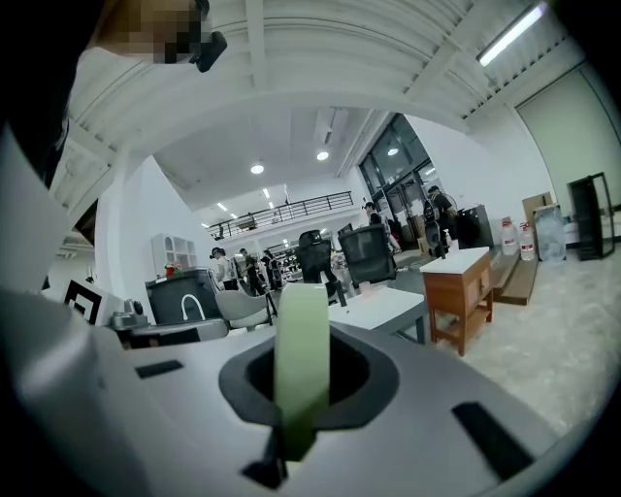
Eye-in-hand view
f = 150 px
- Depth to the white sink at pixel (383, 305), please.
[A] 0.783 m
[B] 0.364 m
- A
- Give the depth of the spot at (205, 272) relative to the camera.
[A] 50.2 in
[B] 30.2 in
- A
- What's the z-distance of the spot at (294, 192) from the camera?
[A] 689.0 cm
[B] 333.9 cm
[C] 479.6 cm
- A
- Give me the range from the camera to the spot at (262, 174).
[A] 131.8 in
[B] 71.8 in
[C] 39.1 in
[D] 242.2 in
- D
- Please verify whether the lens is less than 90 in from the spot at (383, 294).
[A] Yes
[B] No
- A
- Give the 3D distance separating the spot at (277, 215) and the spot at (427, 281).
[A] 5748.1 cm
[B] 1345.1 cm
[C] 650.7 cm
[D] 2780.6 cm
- C
